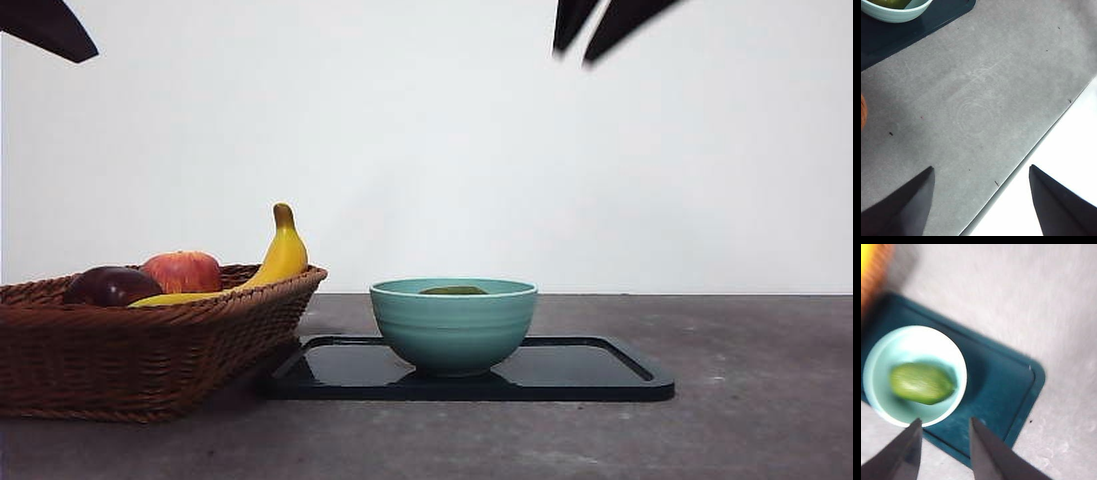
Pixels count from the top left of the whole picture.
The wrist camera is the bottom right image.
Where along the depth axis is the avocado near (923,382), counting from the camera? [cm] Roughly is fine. 29 cm.
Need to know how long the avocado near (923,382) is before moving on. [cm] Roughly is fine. 8 cm.
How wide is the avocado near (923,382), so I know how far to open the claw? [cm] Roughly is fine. 5 cm.
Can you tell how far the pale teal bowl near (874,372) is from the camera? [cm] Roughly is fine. 30 cm.
